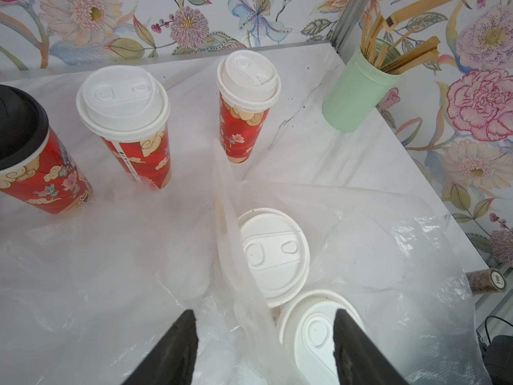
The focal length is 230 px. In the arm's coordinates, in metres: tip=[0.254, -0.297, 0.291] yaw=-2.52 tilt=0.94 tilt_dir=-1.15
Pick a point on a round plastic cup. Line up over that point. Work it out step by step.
Round plastic cup: at (274, 241)
Where the gripper would land: (217, 314)
Gap right in the image ~ 0.035 m
Gap up in the image ~ 0.061 m
Image right, in the arm's axes = (cos(yaw), sin(yaw)) = (cos(-2.52), sin(-2.52)) = (-0.813, -0.582)
Image up, in the arm's axes = (-sin(yaw), cos(yaw)) = (0.582, -0.813)
Move = gap right * image right + gap up * image up = 0.035 * (-0.813, -0.582) + 0.061 * (0.582, -0.813) = (0.007, -0.070) m
Target = tip + move = (0.254, -0.297) + (0.007, -0.070) = (0.261, -0.367) m
Length of the move = sqrt(0.007**2 + (-0.070)**2) = 0.070 m
Lined up before moving (within 0.02 m)? 0.070 >= 0.02, so no
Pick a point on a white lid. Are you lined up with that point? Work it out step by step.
White lid: at (247, 74)
Where the gripper would land: (217, 314)
Gap right in the image ~ 0.003 m
Gap up in the image ~ 0.264 m
Image right, in the arm's axes = (cos(yaw), sin(yaw)) = (cos(-2.52), sin(-2.52)) = (-0.813, -0.582)
Image up, in the arm's axes = (-sin(yaw), cos(yaw)) = (0.582, -0.813)
Move = gap right * image right + gap up * image up = 0.003 * (-0.813, -0.582) + 0.264 * (0.582, -0.813) = (0.151, -0.216) m
Target = tip + move = (0.254, -0.297) + (0.151, -0.216) = (0.405, -0.513) m
Length of the move = sqrt(0.151**2 + (-0.216)**2) = 0.264 m
Lined up (within 0.02 m)? 0.264 >= 0.02, so no
